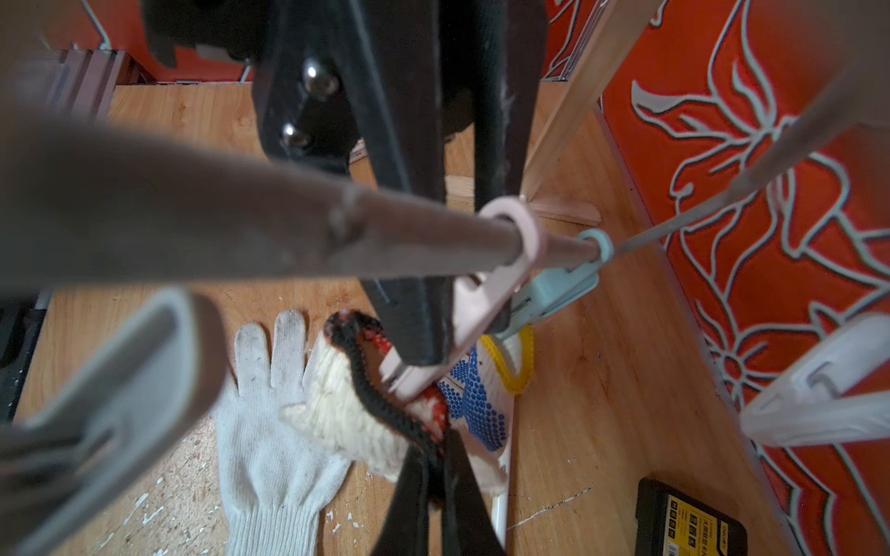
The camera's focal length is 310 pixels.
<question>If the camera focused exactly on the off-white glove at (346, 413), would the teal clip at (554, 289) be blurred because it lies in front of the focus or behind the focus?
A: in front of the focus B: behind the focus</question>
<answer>B</answer>
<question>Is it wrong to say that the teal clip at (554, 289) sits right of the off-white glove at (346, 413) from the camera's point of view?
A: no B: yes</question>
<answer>A</answer>
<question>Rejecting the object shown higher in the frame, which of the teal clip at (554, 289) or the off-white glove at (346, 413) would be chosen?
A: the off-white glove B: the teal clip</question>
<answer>A</answer>
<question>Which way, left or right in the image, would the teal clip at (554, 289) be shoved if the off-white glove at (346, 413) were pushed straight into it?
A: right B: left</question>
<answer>A</answer>
